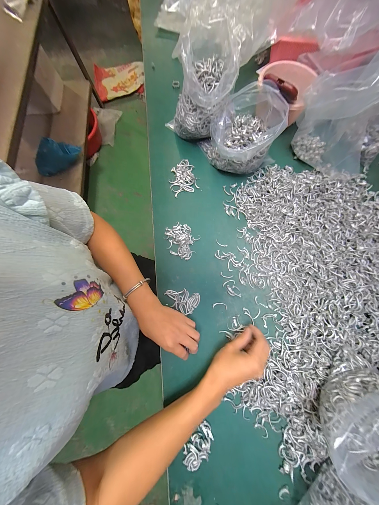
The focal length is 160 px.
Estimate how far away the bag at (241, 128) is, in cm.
36.8
